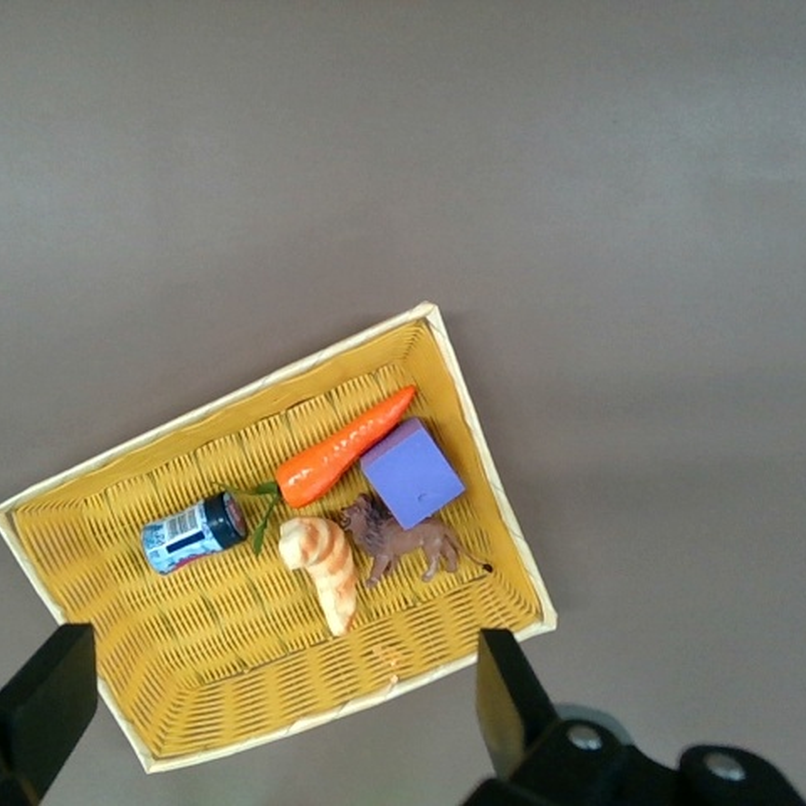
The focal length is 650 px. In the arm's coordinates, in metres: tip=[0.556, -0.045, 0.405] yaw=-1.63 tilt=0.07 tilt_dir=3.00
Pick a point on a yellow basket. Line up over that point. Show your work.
Yellow basket: at (214, 412)
Going straight down, the gripper lands at: (321, 391)
Gap right in the image ≈ -0.083 m
Gap up in the image ≈ -0.010 m
Image right, in the arm's axes = (cos(yaw), sin(yaw)) = (cos(-1.63), sin(-1.63)) = (-0.059, -0.998)
Image up, in the arm's axes = (-sin(yaw), cos(yaw)) = (0.998, -0.059)
Move = gap right · image right + gap up · image up = -0.083 · (-0.059, -0.998) + (-0.010) · (0.998, -0.059) = (-0.005, 0.083) m
Target = tip + move = (0.556, -0.045) + (-0.005, 0.083) = (0.551, 0.038) m
Length of the move = √((-0.005)² + 0.083²) = 0.083 m
Already lined up (within 0.02 m)? 0.083 ≥ 0.02, so no
